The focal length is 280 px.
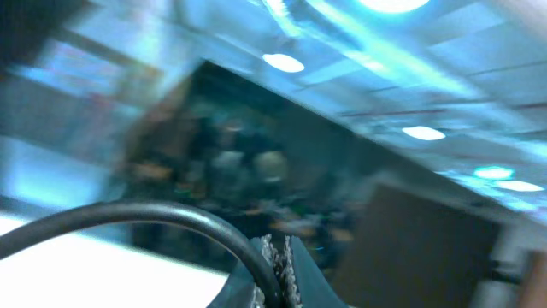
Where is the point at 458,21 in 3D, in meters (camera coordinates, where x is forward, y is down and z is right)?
(1.730, -0.835, 1.152)

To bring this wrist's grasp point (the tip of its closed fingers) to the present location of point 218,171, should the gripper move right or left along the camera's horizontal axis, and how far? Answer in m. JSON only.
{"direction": "left", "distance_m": 0.419}

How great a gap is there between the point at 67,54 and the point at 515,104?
3.410 metres

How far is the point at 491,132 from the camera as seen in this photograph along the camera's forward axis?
255.3cm

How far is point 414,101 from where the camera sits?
2590mm

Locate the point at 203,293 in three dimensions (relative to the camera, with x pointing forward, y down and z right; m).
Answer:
(0.583, 0.292, -0.152)

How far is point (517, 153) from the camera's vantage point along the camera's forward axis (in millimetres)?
2680

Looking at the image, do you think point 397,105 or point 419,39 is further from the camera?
point 397,105

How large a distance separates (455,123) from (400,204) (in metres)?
2.050

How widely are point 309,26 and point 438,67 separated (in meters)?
1.045

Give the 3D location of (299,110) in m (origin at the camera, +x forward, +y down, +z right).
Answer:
(2.108, -0.330, 0.181)

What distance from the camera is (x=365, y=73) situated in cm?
247.7

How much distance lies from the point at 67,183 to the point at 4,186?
312 millimetres

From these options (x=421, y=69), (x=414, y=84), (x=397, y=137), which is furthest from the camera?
(x=397, y=137)

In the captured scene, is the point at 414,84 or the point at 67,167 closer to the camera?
the point at 67,167

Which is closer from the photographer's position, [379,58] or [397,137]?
[379,58]

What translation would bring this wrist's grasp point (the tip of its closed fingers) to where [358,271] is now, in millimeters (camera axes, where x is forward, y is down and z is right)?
(940, 405, 311)

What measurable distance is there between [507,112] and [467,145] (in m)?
0.662

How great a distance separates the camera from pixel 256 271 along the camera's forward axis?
68mm

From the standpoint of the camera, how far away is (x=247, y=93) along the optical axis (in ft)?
6.843

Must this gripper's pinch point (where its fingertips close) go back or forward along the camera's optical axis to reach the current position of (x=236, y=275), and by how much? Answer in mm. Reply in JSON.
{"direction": "back", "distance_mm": 29}

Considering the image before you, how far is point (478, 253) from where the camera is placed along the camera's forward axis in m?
0.905

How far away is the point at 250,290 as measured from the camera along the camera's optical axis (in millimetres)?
61

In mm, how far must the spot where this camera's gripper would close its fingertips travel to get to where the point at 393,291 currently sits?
1048

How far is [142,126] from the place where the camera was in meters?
1.977

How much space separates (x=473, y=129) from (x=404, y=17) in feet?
4.752

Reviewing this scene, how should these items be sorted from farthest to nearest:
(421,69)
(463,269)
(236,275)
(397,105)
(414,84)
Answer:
(397,105) → (414,84) → (421,69) → (463,269) → (236,275)
